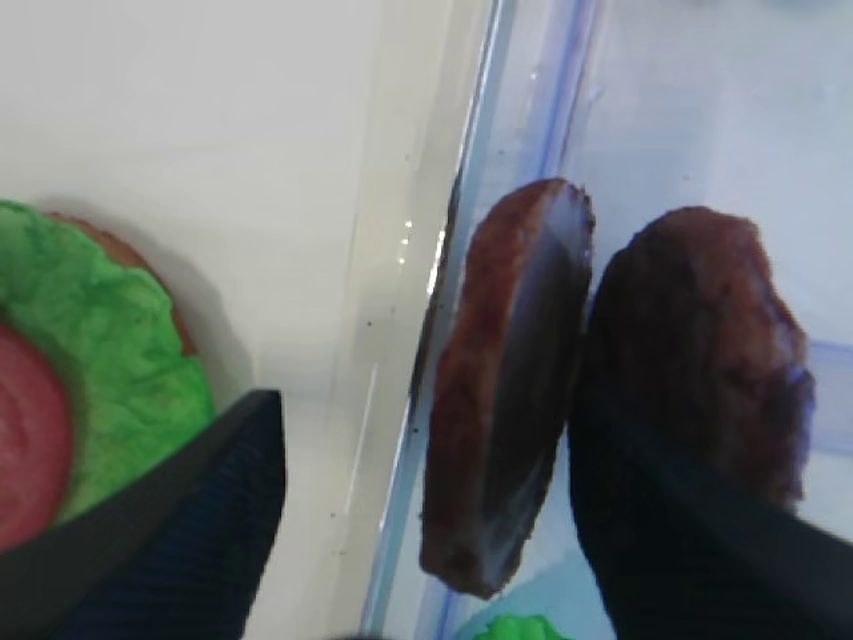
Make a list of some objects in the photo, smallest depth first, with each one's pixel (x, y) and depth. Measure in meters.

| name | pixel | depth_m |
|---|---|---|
| brown toy meat patty | [507, 366] | 0.113 |
| brown toy meat patty | [689, 327] | 0.121 |
| red toy tomato slice | [36, 436] | 0.164 |
| bright green toy piece | [107, 328] | 0.168 |
| brown toy bun | [119, 251] | 0.175 |
| clear plastic container | [652, 107] | 0.189 |

